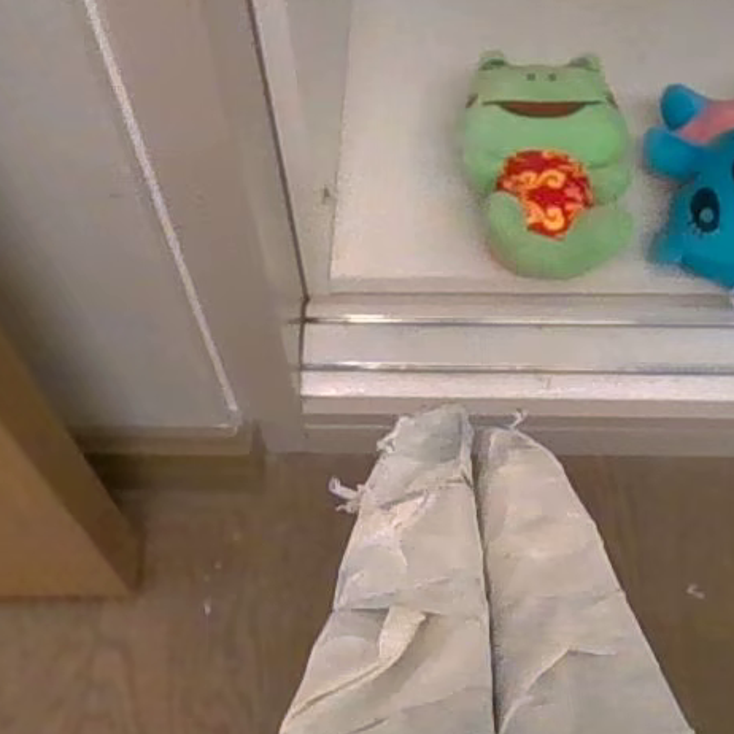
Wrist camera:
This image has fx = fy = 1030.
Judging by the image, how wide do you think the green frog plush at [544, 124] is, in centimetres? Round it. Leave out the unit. 13
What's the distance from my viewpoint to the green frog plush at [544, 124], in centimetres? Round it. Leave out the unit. 75
